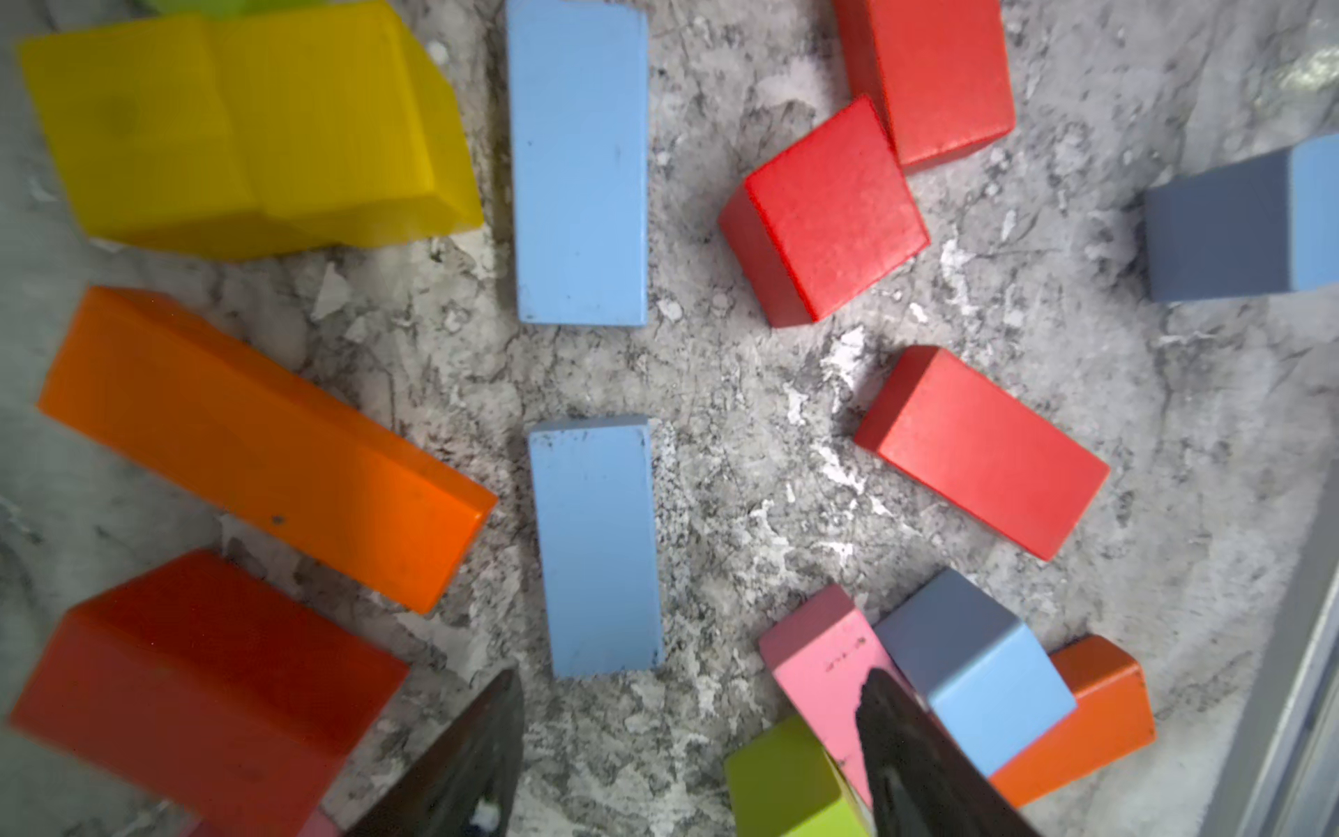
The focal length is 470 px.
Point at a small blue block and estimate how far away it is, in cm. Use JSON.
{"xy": [593, 455], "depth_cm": 10.6}
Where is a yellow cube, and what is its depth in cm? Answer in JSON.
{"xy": [267, 134], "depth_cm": 7.7}
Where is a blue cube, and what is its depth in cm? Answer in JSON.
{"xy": [964, 649], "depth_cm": 11.4}
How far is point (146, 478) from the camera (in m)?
0.110
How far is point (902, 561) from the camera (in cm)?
13.5
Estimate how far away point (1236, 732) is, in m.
0.161
